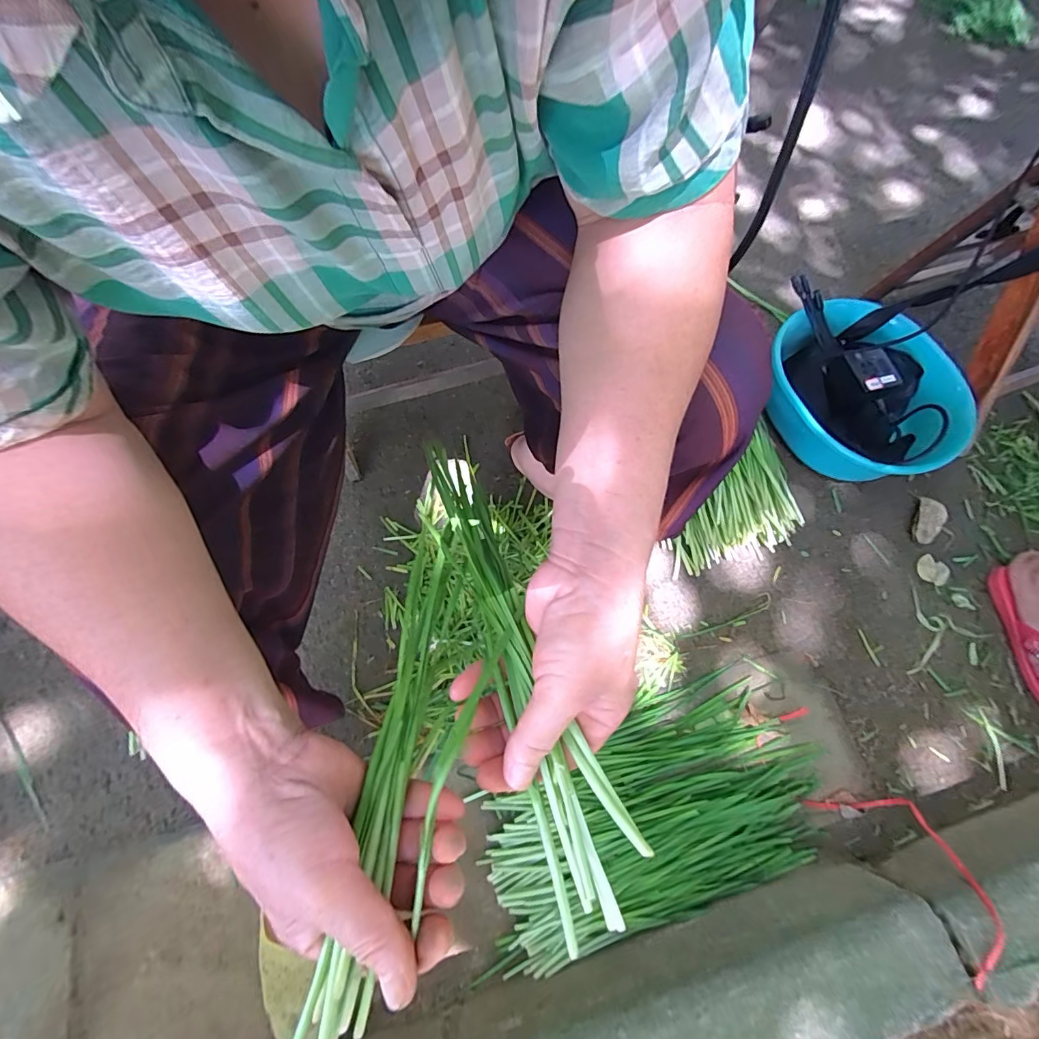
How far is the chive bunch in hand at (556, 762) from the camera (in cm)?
30.3
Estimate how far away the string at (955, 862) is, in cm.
52.8
